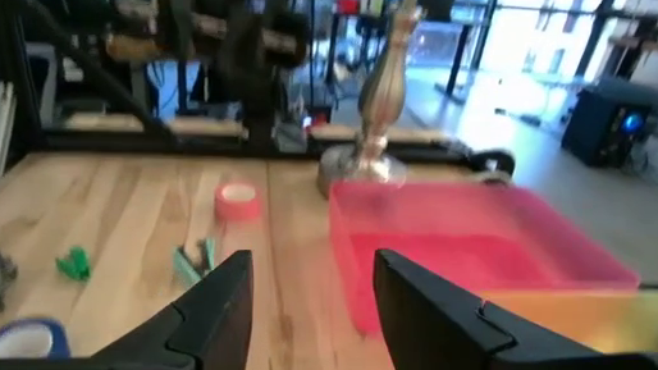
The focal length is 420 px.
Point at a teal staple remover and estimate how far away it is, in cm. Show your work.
Position in the image: (190, 272)
Edges: (173, 262), (214, 262)
Span in the image = 214 - 173 = 41 px
Physical span ~ 4.2 cm
Distance = focal length * physical span / span in the image = 420 * 4.2 / 41 = 43.0 cm
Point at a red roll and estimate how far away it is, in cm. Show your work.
Position in the image: (236, 195)
Edges: (215, 201), (259, 201)
Span in the image = 259 - 215 = 44 px
Physical span ~ 5.5 cm
Distance = focal length * physical span / span in the image = 420 * 5.5 / 44 = 52.5 cm
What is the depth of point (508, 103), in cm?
406.1
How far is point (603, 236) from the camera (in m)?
2.116
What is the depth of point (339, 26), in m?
3.526
